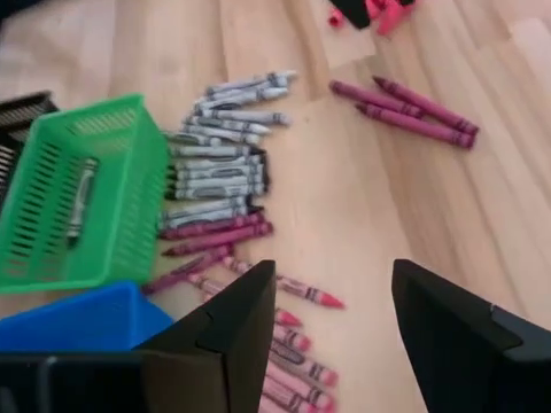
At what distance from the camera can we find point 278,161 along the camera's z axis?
297 millimetres

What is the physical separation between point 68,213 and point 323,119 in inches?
9.33

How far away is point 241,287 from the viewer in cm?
8.5

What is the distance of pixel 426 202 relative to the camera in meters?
0.24

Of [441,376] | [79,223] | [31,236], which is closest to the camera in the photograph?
[441,376]

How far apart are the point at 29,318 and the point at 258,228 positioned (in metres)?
0.16

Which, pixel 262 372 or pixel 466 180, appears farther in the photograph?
pixel 466 180

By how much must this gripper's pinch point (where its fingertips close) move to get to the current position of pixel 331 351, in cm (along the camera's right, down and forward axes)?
(1.6, 7.0, 11.9)

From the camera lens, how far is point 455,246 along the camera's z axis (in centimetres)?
22.4

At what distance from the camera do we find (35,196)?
319 mm

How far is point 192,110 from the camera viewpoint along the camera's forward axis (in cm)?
34.6

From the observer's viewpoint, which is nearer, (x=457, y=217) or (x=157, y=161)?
(x=457, y=217)

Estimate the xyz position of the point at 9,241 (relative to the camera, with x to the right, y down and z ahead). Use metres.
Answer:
(-0.201, 0.027, 0.296)

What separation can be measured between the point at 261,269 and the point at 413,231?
6.65 inches

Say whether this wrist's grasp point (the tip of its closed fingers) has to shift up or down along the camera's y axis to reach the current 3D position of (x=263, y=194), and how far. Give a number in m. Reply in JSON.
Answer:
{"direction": "up", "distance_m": 0.028}

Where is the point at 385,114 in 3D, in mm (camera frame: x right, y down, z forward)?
(81, -68, 271)

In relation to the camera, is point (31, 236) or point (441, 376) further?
point (31, 236)

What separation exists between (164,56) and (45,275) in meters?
0.24

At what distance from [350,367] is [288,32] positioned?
0.29 m

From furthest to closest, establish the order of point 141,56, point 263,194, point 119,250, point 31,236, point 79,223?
point 141,56 → point 79,223 → point 31,236 → point 263,194 → point 119,250

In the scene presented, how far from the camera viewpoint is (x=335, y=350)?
0.741 feet

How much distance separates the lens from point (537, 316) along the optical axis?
0.636ft

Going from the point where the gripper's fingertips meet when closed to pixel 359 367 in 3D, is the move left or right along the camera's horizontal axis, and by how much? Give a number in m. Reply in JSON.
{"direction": "right", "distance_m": 0.032}

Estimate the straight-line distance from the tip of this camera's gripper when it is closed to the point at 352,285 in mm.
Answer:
137

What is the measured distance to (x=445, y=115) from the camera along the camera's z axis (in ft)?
0.83

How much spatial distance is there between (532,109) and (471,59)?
0.06m

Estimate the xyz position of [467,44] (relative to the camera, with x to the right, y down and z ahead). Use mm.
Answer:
(149, -126, 278)
